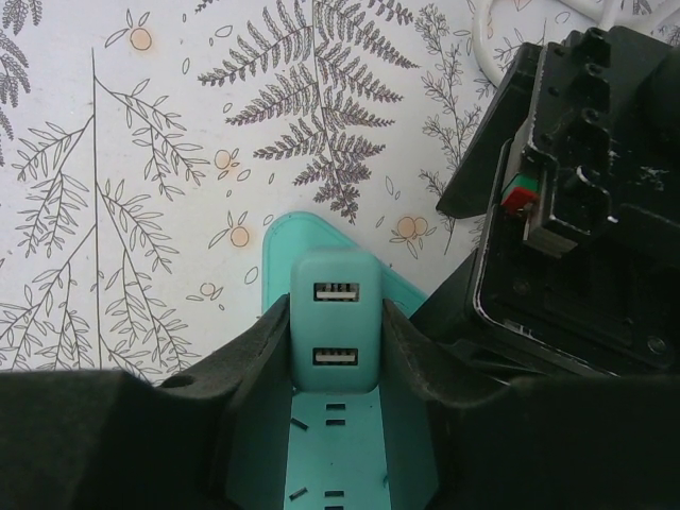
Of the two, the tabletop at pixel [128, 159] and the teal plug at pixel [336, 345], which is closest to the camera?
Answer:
The teal plug.
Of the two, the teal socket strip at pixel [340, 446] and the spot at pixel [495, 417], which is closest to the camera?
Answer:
The spot at pixel [495, 417].
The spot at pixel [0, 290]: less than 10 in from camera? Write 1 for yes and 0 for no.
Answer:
1
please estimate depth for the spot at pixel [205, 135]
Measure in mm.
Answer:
178 mm.
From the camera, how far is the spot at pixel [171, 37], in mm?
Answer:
172 mm.
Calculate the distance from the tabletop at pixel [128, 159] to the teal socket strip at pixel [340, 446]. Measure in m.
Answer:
0.143 m.
